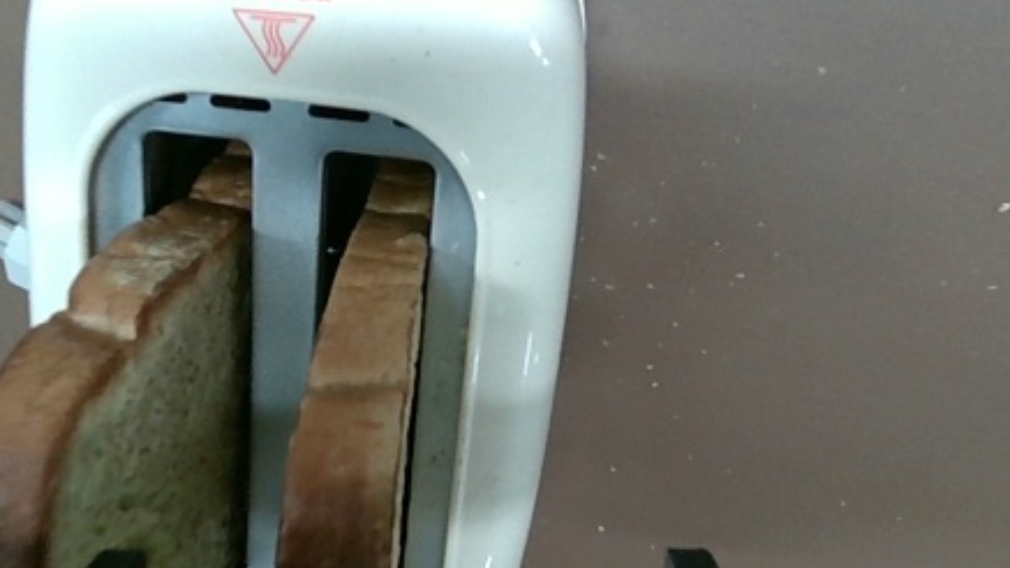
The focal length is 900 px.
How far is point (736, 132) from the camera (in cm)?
34.7
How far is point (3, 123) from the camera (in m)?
0.369
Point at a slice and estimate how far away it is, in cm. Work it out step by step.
Pixel: (354, 476)
Opposite edges: (288, 462), (405, 475)
Size in the image = sqrt((405 - 288)**2 + (475 - 462)**2) = 118 px
Actual size ~ 1.9 cm
Depth = focal length * actual size / size in the image = 900 * 1.9 / 118 = 14.5 cm
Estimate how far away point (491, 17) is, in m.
0.182
